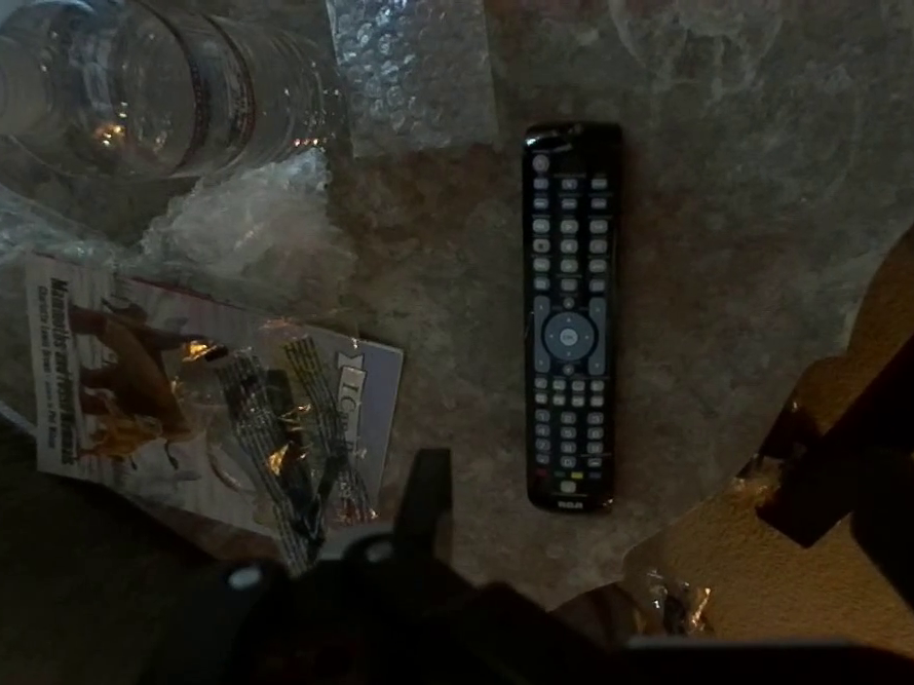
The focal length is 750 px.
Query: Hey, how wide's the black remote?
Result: 4.3 centimetres
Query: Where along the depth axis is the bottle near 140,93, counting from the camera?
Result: 26.0 centimetres
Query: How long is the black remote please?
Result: 20.2 centimetres
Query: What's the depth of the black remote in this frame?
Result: 35.5 centimetres
